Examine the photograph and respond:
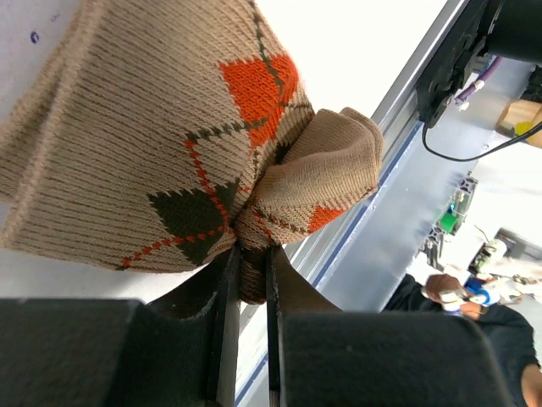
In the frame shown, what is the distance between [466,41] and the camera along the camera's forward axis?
25.0cm

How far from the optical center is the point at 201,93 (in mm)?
83

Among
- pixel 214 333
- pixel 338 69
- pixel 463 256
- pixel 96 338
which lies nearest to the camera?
pixel 96 338

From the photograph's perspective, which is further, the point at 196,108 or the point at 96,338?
the point at 196,108

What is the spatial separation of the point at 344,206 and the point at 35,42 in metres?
0.108

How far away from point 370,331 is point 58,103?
0.255 feet

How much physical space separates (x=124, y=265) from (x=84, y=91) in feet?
0.156

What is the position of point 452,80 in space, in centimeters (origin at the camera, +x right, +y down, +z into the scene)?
(15.1, -10.3, 27.1)

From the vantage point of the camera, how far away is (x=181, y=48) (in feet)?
0.251

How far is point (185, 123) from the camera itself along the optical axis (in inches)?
3.33

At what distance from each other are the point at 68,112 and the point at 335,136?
0.293ft

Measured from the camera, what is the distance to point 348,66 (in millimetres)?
171

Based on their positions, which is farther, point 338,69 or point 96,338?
point 338,69

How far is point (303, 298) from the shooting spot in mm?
82

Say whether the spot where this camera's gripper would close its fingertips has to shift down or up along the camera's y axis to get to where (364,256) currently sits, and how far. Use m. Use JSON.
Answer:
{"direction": "down", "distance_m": 0.039}

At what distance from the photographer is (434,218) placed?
62.3 centimetres

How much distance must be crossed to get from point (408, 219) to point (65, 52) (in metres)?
0.446

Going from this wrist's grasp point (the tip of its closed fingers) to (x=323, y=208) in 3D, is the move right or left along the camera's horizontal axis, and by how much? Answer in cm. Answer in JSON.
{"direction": "right", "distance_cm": 2.7}

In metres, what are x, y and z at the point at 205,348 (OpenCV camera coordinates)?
(-0.012, 0.026, 0.060)

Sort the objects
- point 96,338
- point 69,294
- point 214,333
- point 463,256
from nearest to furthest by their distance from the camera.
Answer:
1. point 96,338
2. point 214,333
3. point 69,294
4. point 463,256

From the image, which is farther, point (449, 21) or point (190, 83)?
point (449, 21)

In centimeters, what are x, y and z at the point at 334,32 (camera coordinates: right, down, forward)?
(3.0, -7.9, 15.0)

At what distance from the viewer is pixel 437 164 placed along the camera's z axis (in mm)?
420

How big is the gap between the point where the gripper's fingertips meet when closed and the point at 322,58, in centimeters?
9.1

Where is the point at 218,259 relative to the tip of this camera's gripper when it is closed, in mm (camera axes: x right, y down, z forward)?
(-11, 0, -38)

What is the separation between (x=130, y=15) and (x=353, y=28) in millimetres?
122

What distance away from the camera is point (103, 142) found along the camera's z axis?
3.05 inches
